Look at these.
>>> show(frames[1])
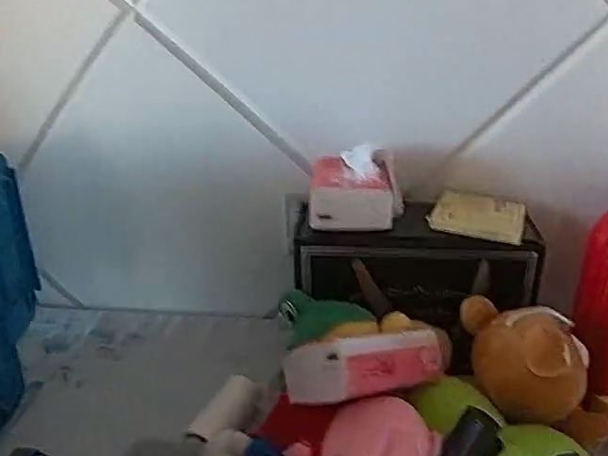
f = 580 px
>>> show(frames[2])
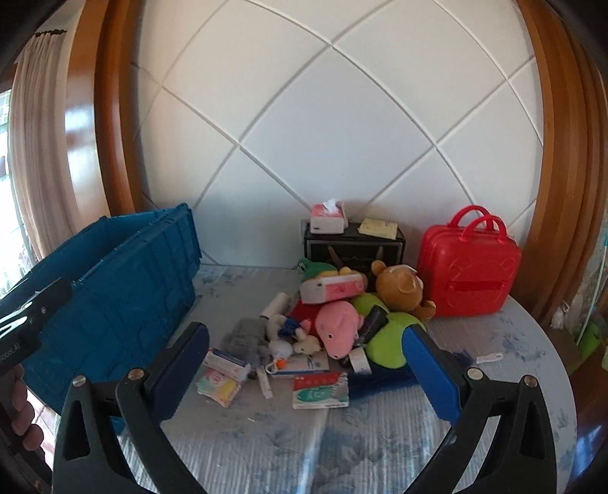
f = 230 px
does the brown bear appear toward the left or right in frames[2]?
right
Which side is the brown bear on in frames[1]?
right
